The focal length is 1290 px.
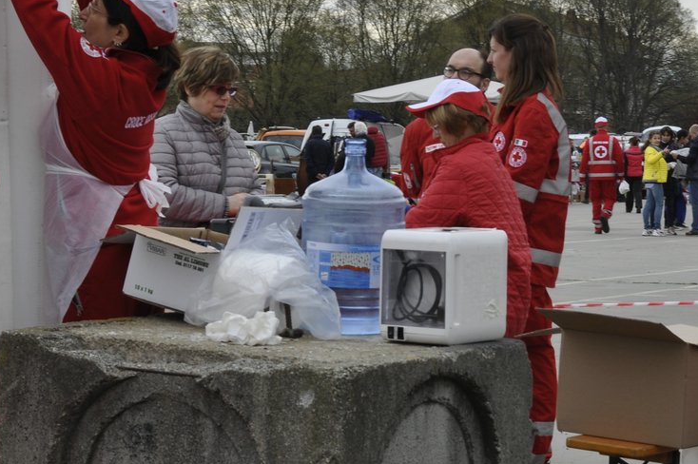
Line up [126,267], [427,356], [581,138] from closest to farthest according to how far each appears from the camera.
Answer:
[427,356]
[126,267]
[581,138]

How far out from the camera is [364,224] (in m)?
4.48

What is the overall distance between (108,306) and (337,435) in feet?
4.73

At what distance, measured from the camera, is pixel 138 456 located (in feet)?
12.9

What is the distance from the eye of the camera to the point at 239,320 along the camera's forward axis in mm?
3899

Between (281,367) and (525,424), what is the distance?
1.05m

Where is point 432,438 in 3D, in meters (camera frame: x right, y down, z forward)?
(0.25, 0.62, 3.86)

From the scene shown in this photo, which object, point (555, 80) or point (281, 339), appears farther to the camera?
point (555, 80)

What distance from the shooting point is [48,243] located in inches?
178

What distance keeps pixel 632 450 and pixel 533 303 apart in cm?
122

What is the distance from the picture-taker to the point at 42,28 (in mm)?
4142

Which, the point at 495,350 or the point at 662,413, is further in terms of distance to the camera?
the point at 662,413

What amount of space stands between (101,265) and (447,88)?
1.46 metres

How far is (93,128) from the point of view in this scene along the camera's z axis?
14.3 feet

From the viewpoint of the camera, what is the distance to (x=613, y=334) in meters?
5.00

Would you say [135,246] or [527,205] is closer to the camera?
[135,246]

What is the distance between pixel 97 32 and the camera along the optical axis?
4385mm

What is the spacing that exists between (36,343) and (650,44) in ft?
213

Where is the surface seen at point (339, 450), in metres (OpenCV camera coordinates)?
(-0.02, 0.58, 3.44)

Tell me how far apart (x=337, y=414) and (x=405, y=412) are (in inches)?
13.5

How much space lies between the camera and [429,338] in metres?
3.92

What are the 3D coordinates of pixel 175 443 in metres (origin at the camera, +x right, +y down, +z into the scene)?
(-0.51, 0.62, 3.84)

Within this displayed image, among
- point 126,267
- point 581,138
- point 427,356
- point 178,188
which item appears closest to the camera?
point 427,356
